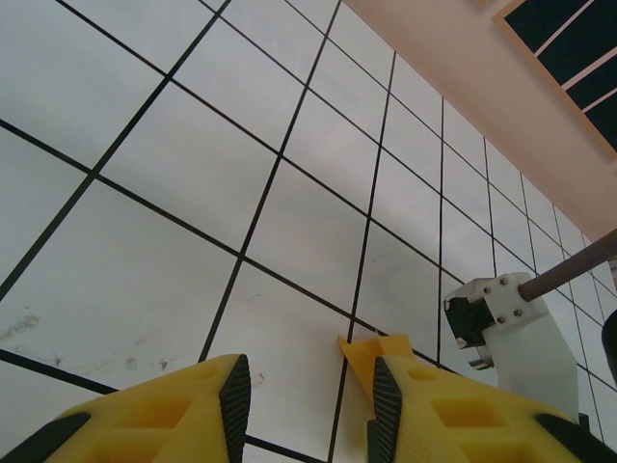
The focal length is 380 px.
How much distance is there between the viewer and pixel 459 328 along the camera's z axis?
19.1 centimetres

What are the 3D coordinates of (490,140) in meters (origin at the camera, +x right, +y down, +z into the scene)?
(0.293, -0.149, 0.604)

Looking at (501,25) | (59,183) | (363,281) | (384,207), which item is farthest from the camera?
(501,25)

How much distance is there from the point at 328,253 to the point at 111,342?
0.165m

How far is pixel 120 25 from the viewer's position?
0.873 ft

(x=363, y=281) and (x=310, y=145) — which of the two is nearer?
(x=363, y=281)

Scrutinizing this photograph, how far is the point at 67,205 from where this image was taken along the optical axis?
0.659 feet

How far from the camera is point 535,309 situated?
0.189 m

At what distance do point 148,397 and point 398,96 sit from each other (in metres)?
0.471

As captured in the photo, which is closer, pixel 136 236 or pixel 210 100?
pixel 136 236

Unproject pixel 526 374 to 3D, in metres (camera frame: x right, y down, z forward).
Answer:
(0.104, 0.066, 0.178)

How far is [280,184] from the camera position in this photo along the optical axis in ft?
0.977

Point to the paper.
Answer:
(369,350)

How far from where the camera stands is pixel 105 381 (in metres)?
0.181

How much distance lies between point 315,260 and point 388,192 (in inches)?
5.26

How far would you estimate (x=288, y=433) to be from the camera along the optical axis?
0.737 feet

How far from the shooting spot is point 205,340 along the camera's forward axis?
0.217 metres

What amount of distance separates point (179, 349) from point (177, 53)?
0.217 meters
